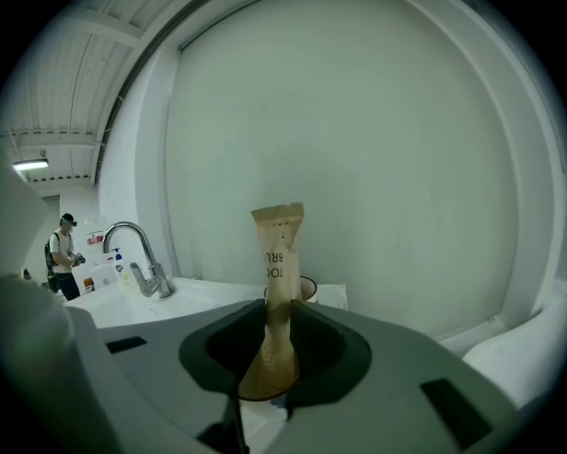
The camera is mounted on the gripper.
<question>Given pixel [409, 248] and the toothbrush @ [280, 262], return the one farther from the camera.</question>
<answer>pixel [409, 248]</answer>
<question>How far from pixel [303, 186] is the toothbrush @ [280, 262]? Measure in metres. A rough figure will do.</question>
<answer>~0.30 m</answer>
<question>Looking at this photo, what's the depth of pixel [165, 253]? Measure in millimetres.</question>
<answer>~559 mm</answer>
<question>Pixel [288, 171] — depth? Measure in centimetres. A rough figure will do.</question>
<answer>~37 cm</answer>
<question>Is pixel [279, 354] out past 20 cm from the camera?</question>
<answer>no</answer>
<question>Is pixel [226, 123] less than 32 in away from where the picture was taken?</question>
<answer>yes</answer>
